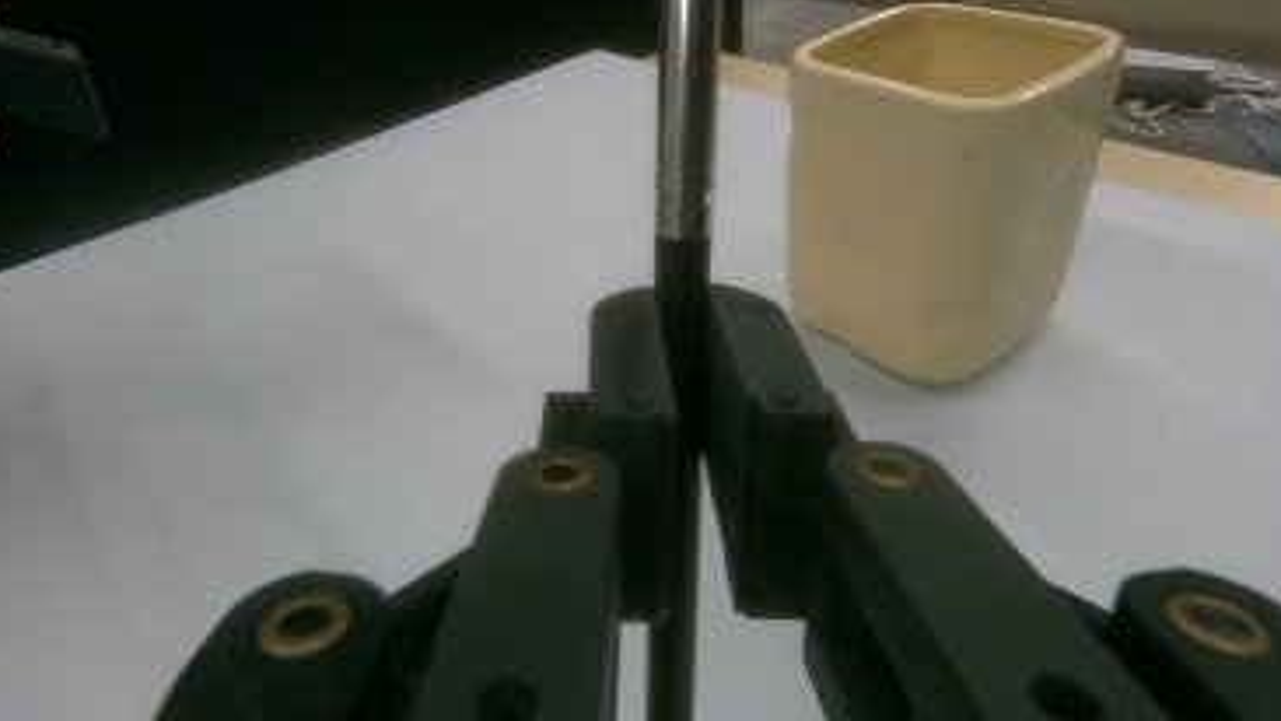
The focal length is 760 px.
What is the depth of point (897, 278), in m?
0.251
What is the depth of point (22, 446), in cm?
30.0
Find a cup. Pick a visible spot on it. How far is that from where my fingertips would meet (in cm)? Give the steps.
Where the fingertips would meet: pixel (671, 345), depth ≈ 11.2 cm
Cup: pixel (915, 169), depth ≈ 22.7 cm
Forward = object depth − fingertip depth = 22.7 − 11.2 = 11.5 cm
Right of the fingertips ≈ 8.2 cm
Down from the fingertips ≈ -4.6 cm
Distance = √(forward² + right² + down²) = √(11.5² + 8.2² + (-4.6)²) = 14.9 cm
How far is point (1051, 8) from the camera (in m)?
1.417
